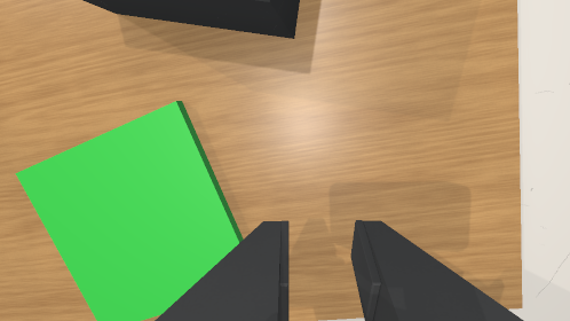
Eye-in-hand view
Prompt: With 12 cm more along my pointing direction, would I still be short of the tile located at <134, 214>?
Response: No.

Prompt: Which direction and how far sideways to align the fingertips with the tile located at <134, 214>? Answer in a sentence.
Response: I need to move sideways to line up with the tile located at <134, 214>, and the move is 9.0 cm to the left.

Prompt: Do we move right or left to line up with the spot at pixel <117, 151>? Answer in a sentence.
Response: In the photo, the spot at pixel <117, 151> is found to the left of the gripper.

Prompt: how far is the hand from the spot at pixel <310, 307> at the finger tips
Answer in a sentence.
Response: The distance from the fingertips to the spot at pixel <310, 307> is 8.9 cm.

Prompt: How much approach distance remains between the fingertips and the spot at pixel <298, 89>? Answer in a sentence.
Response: In the gripper's forward direction, the gap from the tips to the spot at pixel <298, 89> measures 7.3 cm.

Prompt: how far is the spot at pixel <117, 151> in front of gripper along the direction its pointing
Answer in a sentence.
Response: Depth-wise, along the approach, the spot at pixel <117, 151> lies in front of the fingers by 7.0 cm.

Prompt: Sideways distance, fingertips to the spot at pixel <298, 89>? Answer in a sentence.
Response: The side offset from the fingertips to the spot at pixel <298, 89> works out to 0.5 cm to the left.

